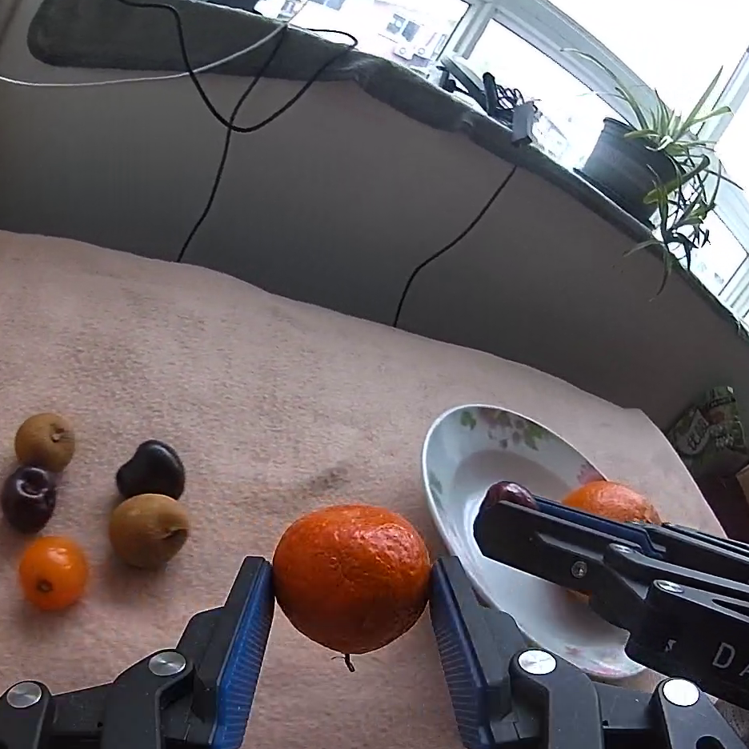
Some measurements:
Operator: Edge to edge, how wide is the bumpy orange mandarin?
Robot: Close to 38 mm.
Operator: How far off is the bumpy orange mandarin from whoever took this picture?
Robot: That's 105 mm.
